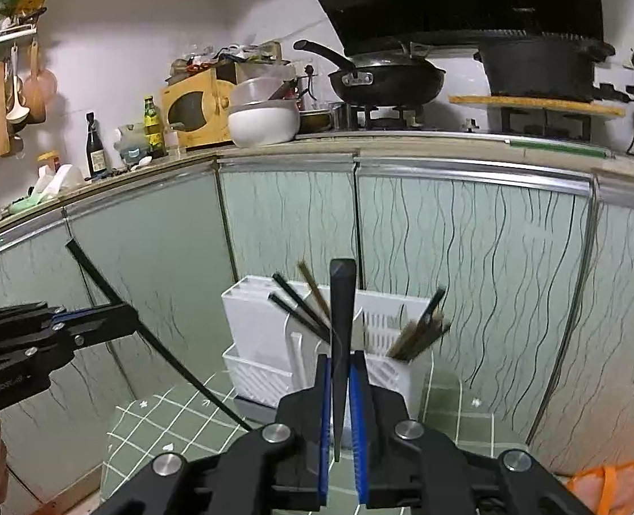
Looking at point (x=382, y=32) and point (x=321, y=145), what sits nearer the lens is point (x=321, y=145).
Between point (x=302, y=100) and point (x=92, y=132), the one closer to the camera is point (x=92, y=132).
From the lens, point (x=166, y=479) is about 5.9 centimetres away.
